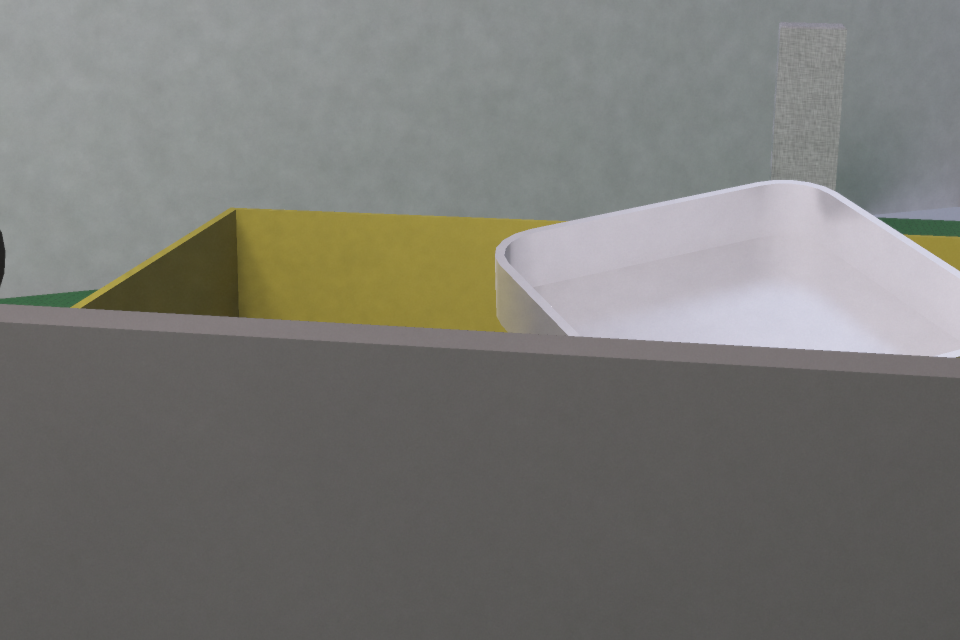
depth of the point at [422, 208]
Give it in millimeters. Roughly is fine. Around 4616mm
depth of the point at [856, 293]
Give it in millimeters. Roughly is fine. Around 924mm
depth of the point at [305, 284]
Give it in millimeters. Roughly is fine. Around 1117mm
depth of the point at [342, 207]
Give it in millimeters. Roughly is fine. Around 4498mm
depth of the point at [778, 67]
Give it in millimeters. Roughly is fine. Around 3460mm
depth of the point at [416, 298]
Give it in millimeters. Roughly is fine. Around 1108mm
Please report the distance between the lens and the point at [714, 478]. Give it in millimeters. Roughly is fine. Around 432mm
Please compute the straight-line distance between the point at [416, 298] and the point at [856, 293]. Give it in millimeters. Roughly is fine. Around 327mm
